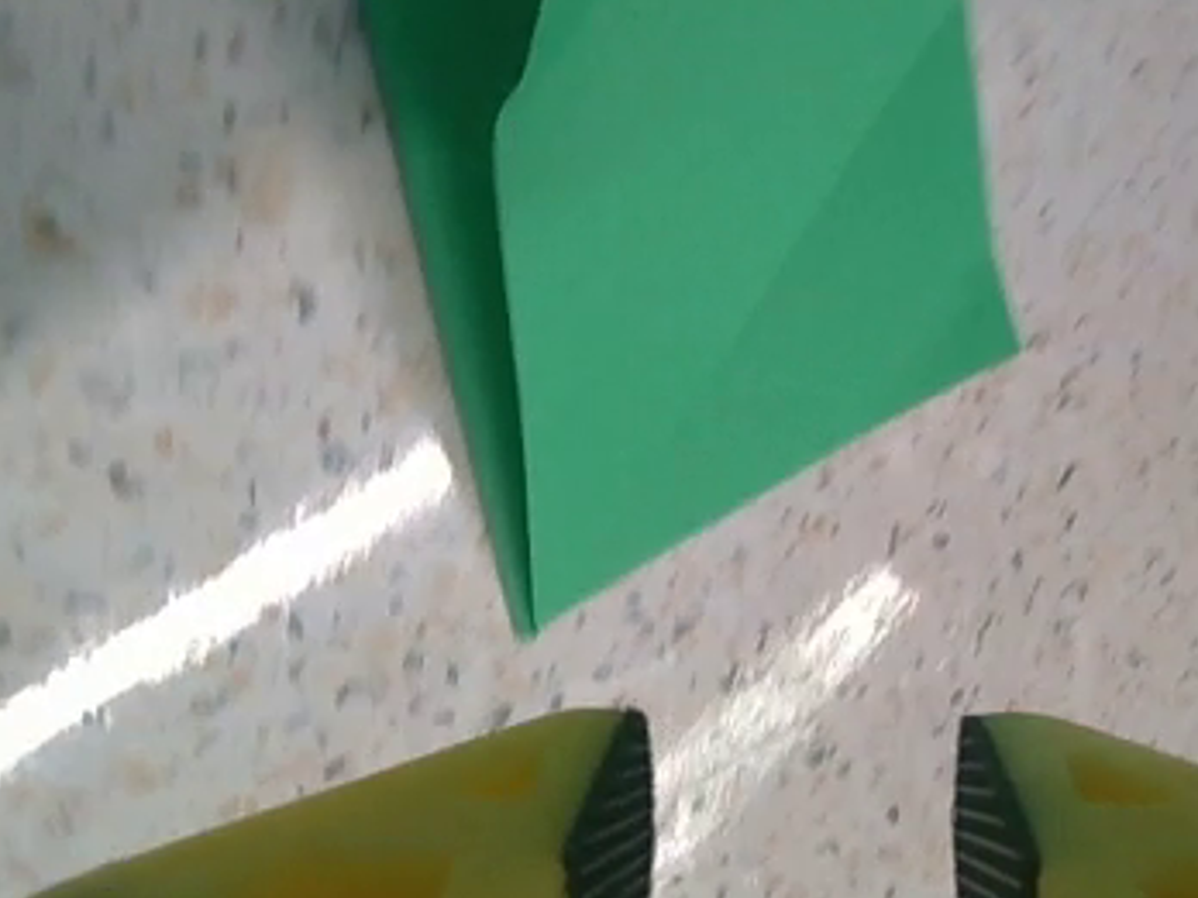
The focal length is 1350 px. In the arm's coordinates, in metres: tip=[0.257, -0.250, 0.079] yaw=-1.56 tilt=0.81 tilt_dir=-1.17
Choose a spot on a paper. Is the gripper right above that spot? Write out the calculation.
Paper: at (721, 115)
Where the gripper would land: (339, 508)
Error right in the picture: about 0.042 m
Error up in the picture: about 0.041 m
Picture right, in the arm's axes = (cos(yaw), sin(yaw)) = (cos(-1.56), sin(-1.56)) = (0.011, -1.000)
Picture up, in the arm's axes = (-sin(yaw), cos(yaw)) = (1.000, 0.011)
Move = error right * picture right + error up * picture up = 0.042 * (0.011, -1.000) + 0.041 * (1.000, 0.011) = (0.041, -0.042) m
New position = tip + move = (0.257, -0.250) + (0.041, -0.042) = (0.298, -0.292) m
Distance to move = sqrt(0.041^2 + (-0.042)^2) = 0.059 m
Lined up (within 0.02 m)? 0.059 >= 0.02, so no
